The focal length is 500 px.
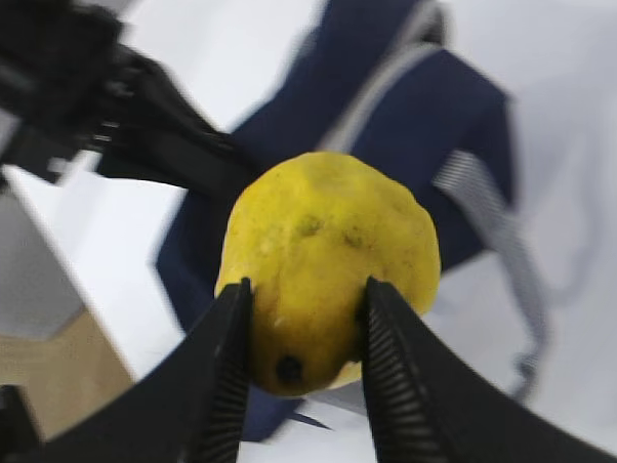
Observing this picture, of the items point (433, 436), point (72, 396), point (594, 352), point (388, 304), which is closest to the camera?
point (433, 436)

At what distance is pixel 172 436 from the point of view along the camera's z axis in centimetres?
6.3

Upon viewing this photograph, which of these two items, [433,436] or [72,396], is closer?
[433,436]

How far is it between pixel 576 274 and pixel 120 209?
48.1cm

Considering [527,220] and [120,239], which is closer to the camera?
[527,220]

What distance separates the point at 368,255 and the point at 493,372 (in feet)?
0.97

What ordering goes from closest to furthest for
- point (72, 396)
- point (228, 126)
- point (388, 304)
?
point (388, 304)
point (228, 126)
point (72, 396)

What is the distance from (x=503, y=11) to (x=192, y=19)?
0.36m

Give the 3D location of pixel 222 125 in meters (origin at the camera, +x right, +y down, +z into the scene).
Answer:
(-0.092, -0.115, 0.539)

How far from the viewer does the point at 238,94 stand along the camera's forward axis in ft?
1.78

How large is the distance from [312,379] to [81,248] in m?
0.57

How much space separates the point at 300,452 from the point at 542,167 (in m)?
0.30

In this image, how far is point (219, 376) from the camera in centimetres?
8.1

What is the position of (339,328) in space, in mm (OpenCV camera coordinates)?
(7, 21, 112)

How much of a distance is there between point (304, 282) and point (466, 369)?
42 millimetres

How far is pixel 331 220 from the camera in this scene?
121mm

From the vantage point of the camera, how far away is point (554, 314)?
37.4cm

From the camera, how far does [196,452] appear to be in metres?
0.06

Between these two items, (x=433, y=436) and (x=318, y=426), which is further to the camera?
(x=318, y=426)

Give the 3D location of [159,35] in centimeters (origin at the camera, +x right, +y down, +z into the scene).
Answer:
(-18.6, -24.6, 62.4)

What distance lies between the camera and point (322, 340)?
110 millimetres

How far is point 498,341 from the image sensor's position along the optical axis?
38.1cm

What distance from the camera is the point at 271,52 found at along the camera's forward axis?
21.33 inches
